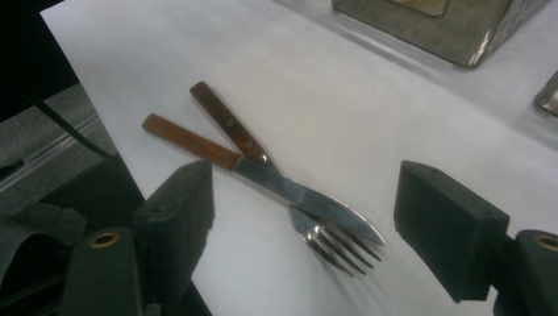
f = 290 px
Which one is closer up, the knife at [263, 169] or the fork at [333, 244]?
The fork.

does the camera sit more than 6 inches from pixel [46, 241]
Write 1 for yes and 0 for no.
1

Distance of pixel [152, 141] from the lens, in inches?
9.3 inches.

Can you tell me whether pixel [125, 116] or pixel [408, 95] is closer to the camera?
Pixel [408, 95].

Is pixel [126, 115] out past 20 inches from the camera? Write 1 for yes and 0 for no.
0

